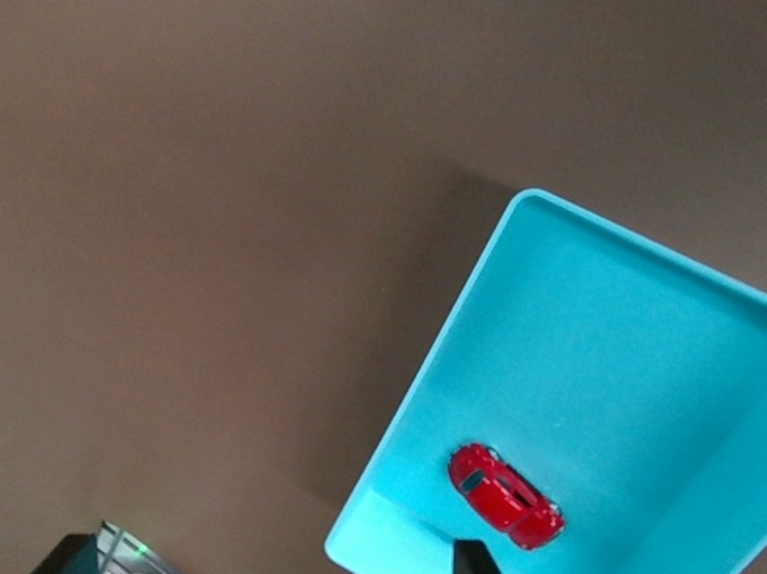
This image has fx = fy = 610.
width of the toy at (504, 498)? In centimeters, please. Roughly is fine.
About 5 cm

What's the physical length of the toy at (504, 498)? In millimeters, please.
About 103 mm

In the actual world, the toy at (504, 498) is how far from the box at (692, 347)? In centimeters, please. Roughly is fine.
About 18 cm

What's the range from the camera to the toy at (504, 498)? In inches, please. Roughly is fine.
About 19 in

